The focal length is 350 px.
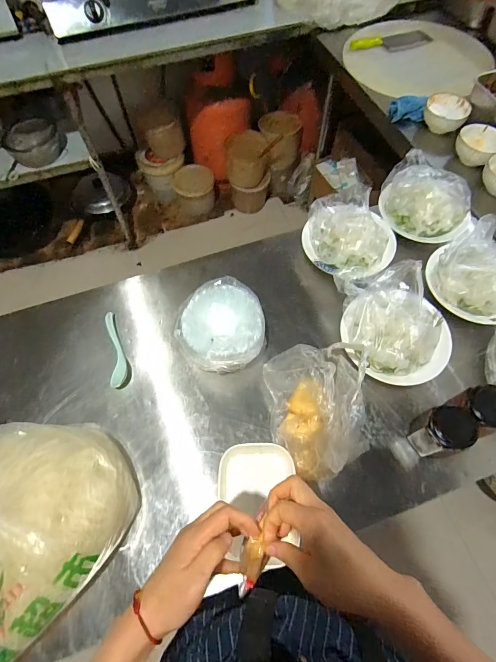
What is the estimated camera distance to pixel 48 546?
1.467 ft

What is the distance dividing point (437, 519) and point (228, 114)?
1863mm

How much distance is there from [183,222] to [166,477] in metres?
1.595

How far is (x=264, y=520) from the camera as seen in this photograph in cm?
37.5

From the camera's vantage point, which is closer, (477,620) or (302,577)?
(302,577)

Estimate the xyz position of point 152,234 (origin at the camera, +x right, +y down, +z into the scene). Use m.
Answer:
(-0.502, -0.507, 1.854)

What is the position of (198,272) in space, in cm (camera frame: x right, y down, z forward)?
(-10.9, -12.7, 77.4)

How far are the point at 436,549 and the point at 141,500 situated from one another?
1162 mm

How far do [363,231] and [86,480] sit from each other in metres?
0.628

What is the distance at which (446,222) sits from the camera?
2.452 ft

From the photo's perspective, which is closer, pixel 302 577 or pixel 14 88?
pixel 302 577

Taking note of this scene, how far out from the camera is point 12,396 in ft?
2.171

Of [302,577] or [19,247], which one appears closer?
[302,577]

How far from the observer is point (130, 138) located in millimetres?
1957

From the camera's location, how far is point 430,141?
99.1 centimetres

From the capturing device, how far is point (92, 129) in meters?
1.792

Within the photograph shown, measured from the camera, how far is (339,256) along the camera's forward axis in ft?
2.362

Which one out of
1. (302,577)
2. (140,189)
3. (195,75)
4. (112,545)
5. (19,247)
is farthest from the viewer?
(140,189)

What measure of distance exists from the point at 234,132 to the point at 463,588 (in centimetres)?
200.9

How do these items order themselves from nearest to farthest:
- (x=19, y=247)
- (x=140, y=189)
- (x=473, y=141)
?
(x=473, y=141), (x=19, y=247), (x=140, y=189)

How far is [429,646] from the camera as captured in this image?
286 millimetres

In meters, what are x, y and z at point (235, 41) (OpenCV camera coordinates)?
(-0.046, -1.013, 1.242)

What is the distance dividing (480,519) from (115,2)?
84.66 inches
